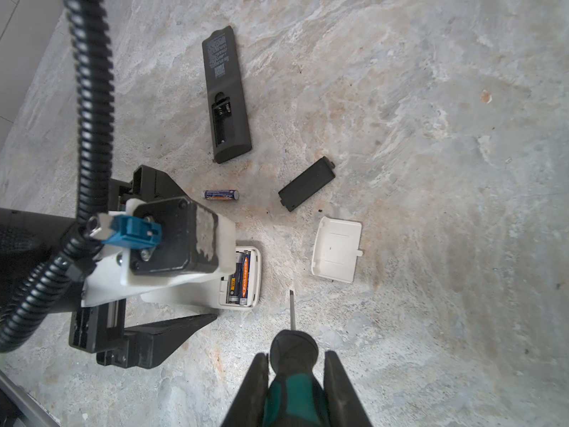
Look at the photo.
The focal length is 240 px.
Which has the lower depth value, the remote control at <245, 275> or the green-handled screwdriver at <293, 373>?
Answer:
The green-handled screwdriver
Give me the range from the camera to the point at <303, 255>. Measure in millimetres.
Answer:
218 millimetres
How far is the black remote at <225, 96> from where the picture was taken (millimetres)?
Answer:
281 millimetres
